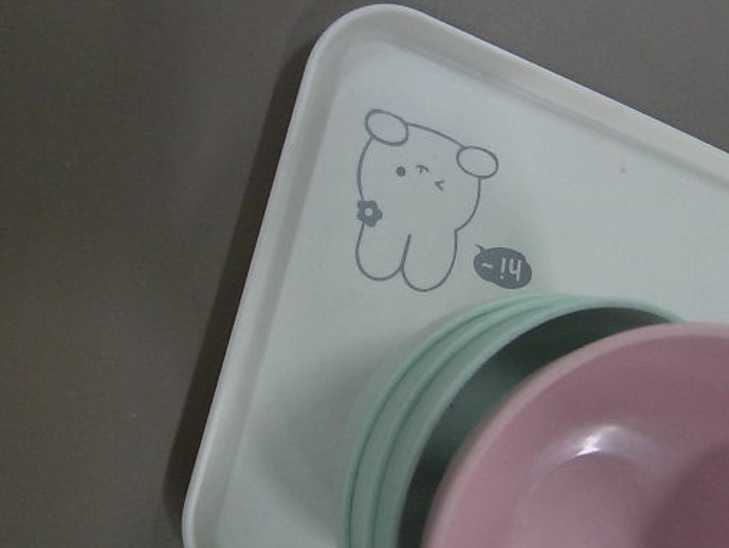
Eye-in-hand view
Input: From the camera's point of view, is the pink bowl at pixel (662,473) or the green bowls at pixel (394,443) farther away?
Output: the pink bowl
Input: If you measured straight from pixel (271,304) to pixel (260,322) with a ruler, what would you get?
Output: 0.8 centimetres
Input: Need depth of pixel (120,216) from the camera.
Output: 22.4 centimetres
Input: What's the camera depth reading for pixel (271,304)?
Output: 24.1 centimetres
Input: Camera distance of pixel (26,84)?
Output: 21.2 centimetres
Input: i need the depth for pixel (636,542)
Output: 22.2 centimetres
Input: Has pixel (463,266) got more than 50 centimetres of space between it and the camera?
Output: no
